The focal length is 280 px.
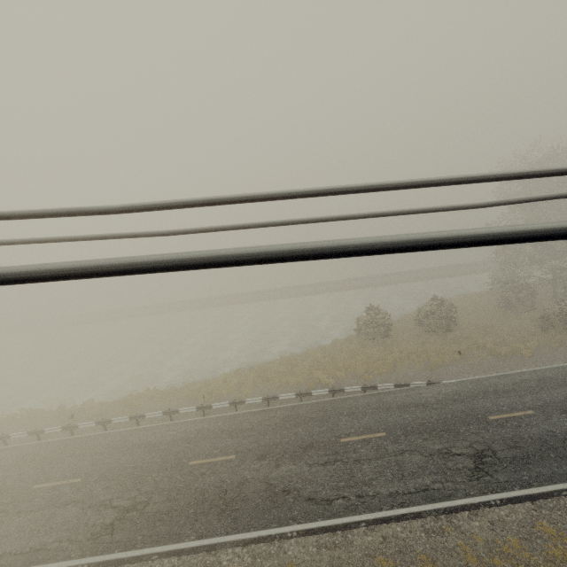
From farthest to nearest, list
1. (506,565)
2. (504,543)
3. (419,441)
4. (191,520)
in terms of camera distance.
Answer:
(419,441) → (191,520) → (504,543) → (506,565)

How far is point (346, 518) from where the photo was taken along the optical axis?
10289 mm

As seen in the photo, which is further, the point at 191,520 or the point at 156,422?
the point at 156,422

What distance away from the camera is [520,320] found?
25.0 meters

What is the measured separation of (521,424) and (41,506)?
2199 centimetres

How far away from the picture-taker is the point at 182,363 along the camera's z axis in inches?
1065

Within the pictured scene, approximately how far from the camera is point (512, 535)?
9234mm

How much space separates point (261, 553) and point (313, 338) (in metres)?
19.4

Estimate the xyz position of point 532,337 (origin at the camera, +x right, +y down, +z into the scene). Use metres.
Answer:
(18.80, 4.04, 21.38)

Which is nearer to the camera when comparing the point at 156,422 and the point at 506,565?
the point at 506,565

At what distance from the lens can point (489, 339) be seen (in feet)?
70.5

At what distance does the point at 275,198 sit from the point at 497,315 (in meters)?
31.9

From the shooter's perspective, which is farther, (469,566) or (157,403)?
(157,403)

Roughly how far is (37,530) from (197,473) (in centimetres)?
622

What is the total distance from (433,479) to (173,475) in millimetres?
11259

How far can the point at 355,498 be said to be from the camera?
10.9 metres

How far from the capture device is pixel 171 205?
2.33 metres

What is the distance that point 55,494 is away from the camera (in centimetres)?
1290

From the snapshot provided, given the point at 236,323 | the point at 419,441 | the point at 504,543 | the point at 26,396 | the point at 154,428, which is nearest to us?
the point at 504,543

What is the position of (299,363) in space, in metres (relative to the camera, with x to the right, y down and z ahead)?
(1.29, 6.32, 22.34)

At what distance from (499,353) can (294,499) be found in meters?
17.6

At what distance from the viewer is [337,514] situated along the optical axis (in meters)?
10.5
